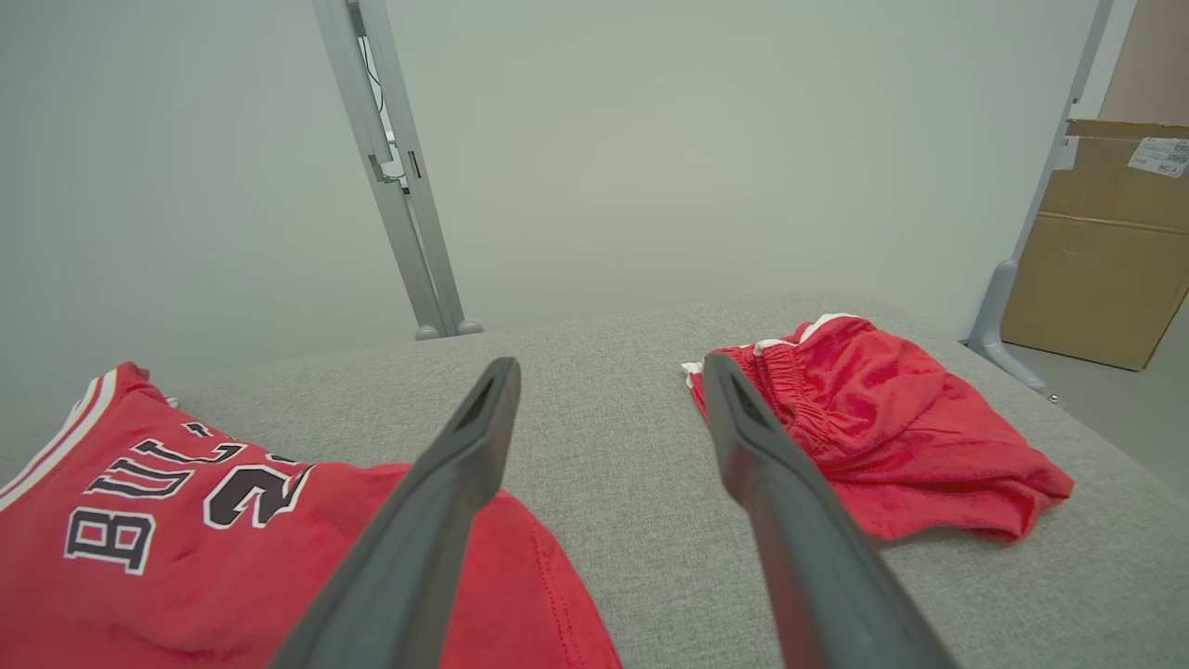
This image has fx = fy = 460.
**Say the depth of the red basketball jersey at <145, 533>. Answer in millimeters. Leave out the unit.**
214

